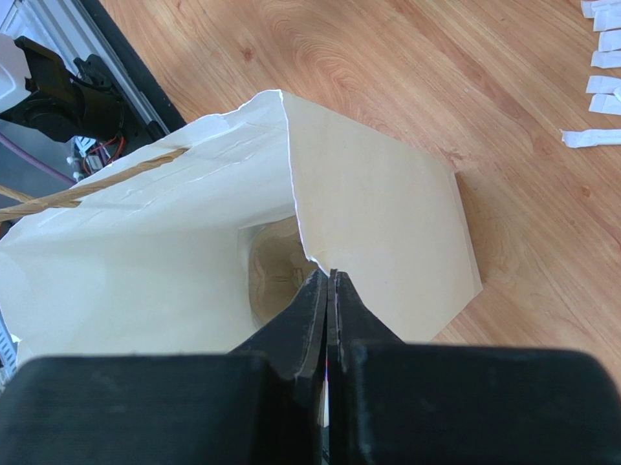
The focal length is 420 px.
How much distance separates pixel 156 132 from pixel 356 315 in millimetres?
516

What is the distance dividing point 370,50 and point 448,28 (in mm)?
76

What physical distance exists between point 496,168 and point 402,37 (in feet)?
0.514

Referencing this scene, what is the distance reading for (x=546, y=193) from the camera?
0.343 meters

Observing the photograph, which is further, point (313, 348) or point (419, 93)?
point (419, 93)

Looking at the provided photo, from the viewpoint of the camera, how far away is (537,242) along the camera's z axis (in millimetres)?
348

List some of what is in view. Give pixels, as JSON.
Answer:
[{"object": "bag", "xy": [375, 214]}]

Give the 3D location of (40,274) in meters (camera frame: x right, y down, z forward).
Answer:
(-0.181, 0.028, 0.286)

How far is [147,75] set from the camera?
55.7 centimetres

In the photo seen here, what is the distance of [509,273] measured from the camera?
0.359 m

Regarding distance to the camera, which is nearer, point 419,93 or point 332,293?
point 332,293

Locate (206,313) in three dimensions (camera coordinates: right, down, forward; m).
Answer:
(-0.093, 0.073, 0.382)

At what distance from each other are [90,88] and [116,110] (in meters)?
0.038

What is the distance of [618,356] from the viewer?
0.322 m

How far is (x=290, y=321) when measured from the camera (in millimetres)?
95

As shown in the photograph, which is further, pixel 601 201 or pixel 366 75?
pixel 366 75

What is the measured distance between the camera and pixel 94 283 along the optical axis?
0.309 m

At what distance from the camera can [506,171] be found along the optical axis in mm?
358
